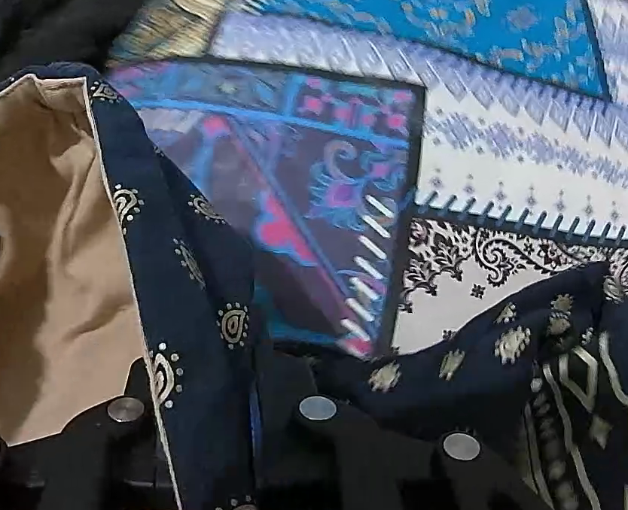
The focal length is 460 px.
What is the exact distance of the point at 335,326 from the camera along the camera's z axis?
8.18 inches

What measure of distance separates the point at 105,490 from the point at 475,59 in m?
0.293

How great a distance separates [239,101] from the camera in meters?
0.237

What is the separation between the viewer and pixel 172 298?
9.1 centimetres

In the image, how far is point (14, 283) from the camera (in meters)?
0.159

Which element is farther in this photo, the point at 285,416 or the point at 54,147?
the point at 54,147

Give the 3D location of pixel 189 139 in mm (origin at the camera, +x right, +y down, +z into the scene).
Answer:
(-65, -61, 232)

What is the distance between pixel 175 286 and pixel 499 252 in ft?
0.566

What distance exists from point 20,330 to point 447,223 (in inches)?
7.89

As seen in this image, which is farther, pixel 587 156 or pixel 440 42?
pixel 440 42

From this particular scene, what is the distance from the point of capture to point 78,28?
0.843 feet

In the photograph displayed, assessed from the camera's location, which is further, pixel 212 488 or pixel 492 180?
pixel 492 180

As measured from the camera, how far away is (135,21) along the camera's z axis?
28.3cm

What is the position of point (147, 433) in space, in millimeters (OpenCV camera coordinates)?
(-29, 34, 78)

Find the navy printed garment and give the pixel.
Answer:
(196, 280)

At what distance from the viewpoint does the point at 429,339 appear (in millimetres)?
204

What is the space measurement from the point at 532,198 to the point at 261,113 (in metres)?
0.151

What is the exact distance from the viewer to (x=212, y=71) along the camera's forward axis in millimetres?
245
